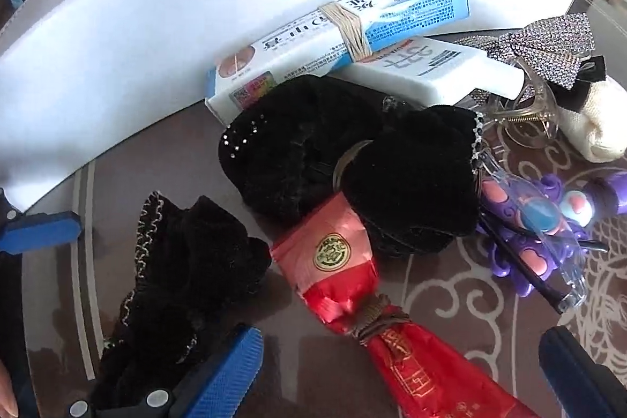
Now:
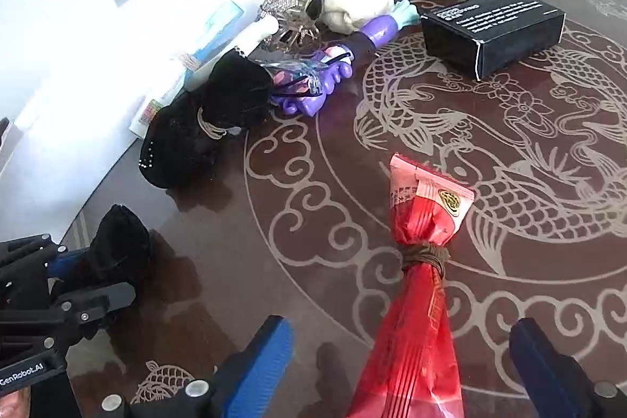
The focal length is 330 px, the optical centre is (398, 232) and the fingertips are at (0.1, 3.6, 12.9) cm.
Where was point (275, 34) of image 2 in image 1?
[509, 101]
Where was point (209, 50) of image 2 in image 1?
[392, 39]
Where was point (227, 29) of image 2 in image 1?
[429, 19]
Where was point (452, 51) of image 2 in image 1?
out of view
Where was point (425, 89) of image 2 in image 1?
out of view
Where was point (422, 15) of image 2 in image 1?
out of view
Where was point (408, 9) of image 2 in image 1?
out of view
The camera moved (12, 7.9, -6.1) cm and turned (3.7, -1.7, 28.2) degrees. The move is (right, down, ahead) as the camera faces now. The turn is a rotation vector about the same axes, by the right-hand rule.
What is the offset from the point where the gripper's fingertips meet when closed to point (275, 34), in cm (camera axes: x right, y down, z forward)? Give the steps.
Match in image 1: (509, 101)
Lens distortion: too large to triangulate
Depth ~ 21.0 cm
Right of the camera ~ -9.6 cm
Down from the camera ~ -15.4 cm
Offset = (right, down, depth) - fingertips = (-9.6, -15.4, 21.0) - (0.1, 3.6, 12.9) = (-9.7, -19.0, 8.1) cm
Is that point where the fingertips would close? no
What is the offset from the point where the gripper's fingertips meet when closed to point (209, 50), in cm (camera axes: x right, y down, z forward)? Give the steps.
Match in image 1: (392, 39)
Lens distortion: too large to triangulate
Depth ~ 21.0 cm
Right of the camera ~ -15.7 cm
Down from the camera ~ -15.2 cm
Offset = (right, down, depth) - fingertips = (-15.7, -15.2, 21.0) - (0.1, 3.6, 12.9) = (-15.8, -18.8, 8.1) cm
Is that point where the fingertips would close? no
